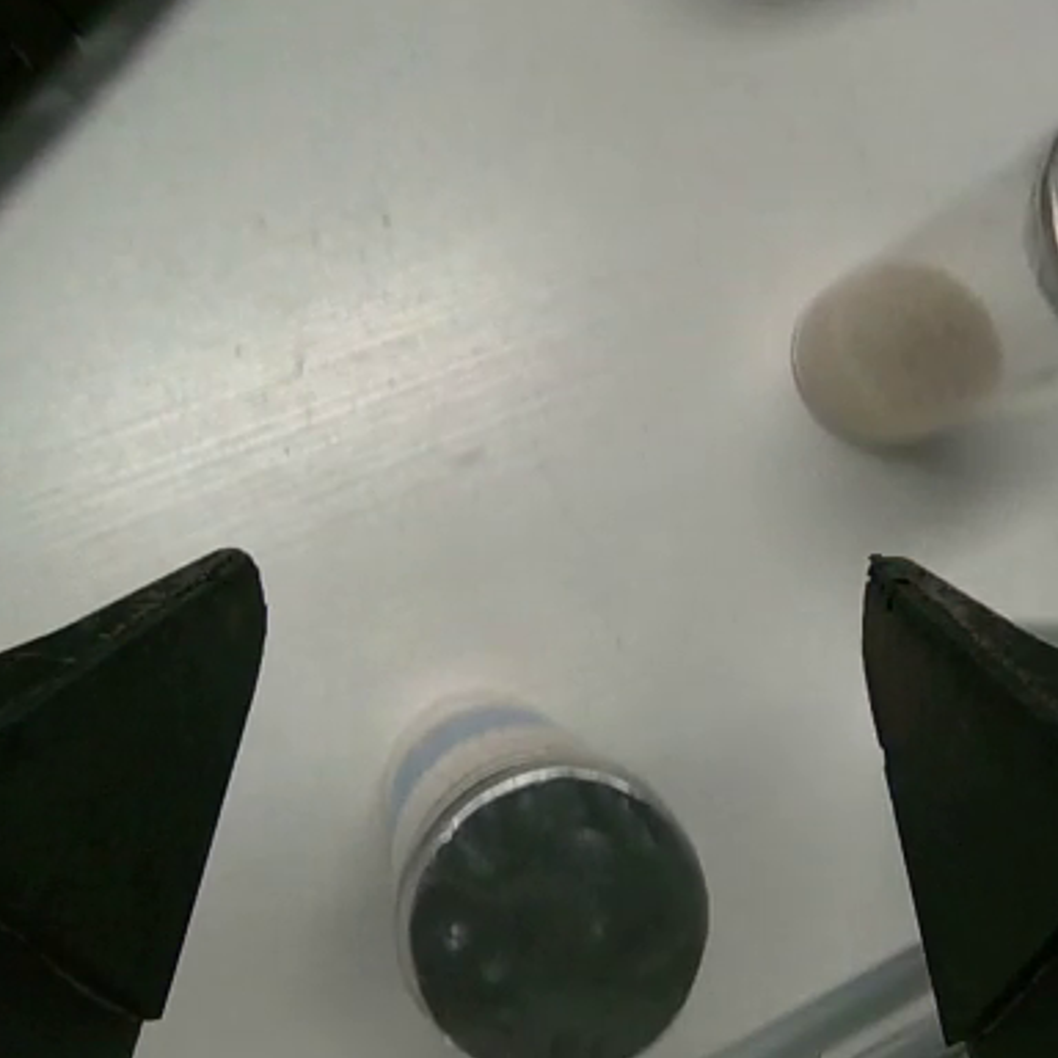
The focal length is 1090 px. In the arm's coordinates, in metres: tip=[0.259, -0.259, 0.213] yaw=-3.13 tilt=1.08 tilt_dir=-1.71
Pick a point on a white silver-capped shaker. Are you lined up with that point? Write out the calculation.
White silver-capped shaker: at (546, 905)
Where the gripper would land if lowered vertically: (423, 615)
Offset right in the image ≈ 0.009 m
Offset up in the image ≈ -0.055 m
Image right, in the arm's axes = (cos(yaw), sin(yaw)) = (cos(-3.13), sin(-3.13)) = (-1.000, -0.012)
Image up, in the arm's axes = (-sin(yaw), cos(yaw)) = (0.012, -1.000)
Move = offset right × image right + offset up × image up = 0.009 × (-1.000, -0.012) + (-0.055) × (0.012, -1.000) = (-0.010, 0.055) m
Goal = tip + move = (0.259, -0.259) + (-0.010, 0.055) = (0.249, -0.204) m
Distance to move = √((-0.010)² + 0.055²) = 0.056 m
Lined up (within 0.02 m)? 0.056 ≥ 0.02, so no
